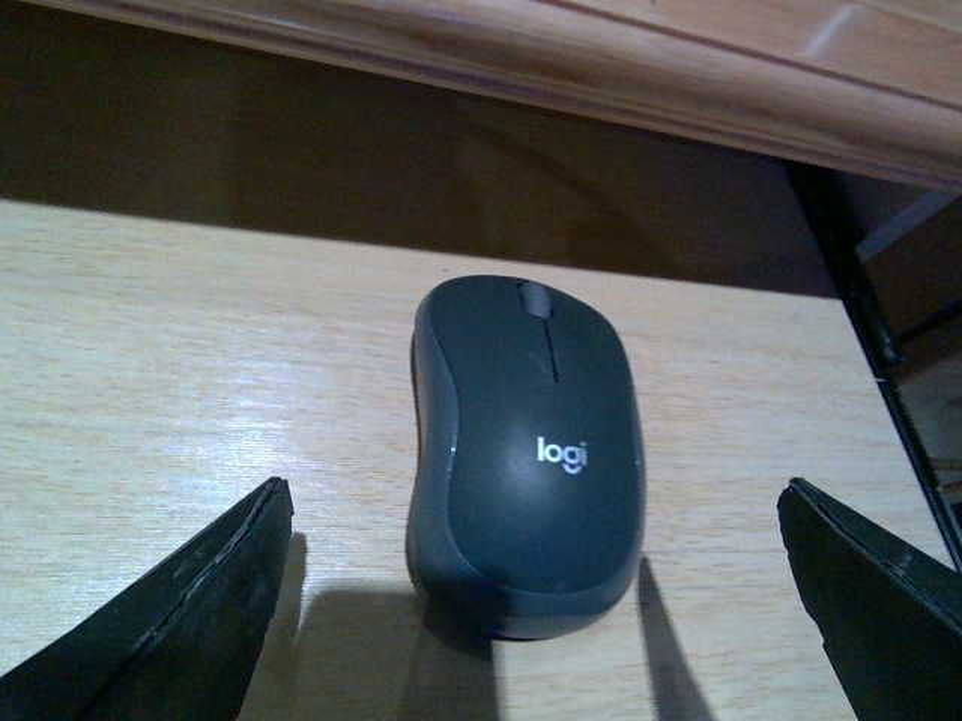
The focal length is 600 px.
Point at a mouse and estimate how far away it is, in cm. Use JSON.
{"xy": [528, 452], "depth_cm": 12.1}
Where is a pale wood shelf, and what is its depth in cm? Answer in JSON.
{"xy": [151, 346], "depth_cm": 14.3}
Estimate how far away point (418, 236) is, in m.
0.183
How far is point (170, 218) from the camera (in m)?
0.161
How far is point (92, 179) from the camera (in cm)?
16.1
